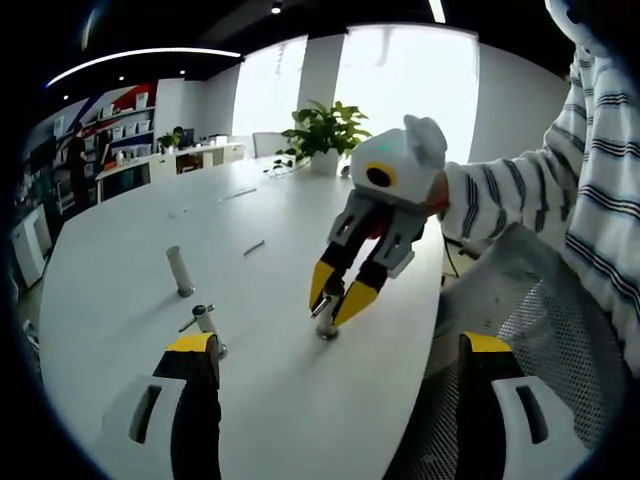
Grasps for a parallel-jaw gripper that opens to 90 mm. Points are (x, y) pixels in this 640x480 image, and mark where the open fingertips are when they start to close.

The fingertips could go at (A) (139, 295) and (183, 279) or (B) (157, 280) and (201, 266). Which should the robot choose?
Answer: B

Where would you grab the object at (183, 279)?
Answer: [[165, 276], [193, 266]]

